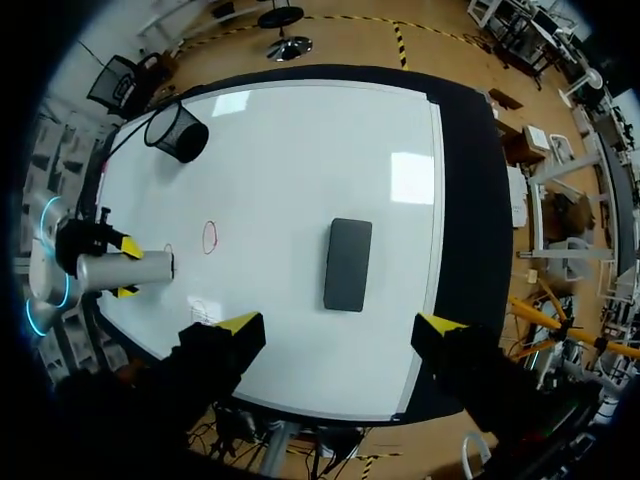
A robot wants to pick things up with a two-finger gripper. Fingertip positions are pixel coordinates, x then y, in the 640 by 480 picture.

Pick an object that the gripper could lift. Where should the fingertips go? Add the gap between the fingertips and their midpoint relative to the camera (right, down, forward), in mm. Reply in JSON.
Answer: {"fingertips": [[320, 260], [373, 266]], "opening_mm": 69, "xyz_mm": [17, 30, 271]}

